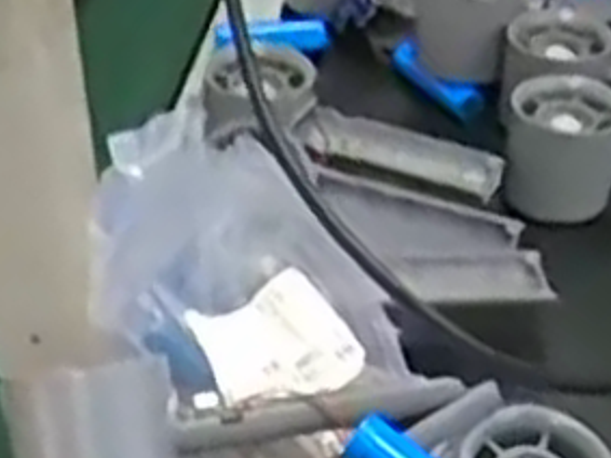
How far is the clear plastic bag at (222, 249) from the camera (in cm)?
55.4
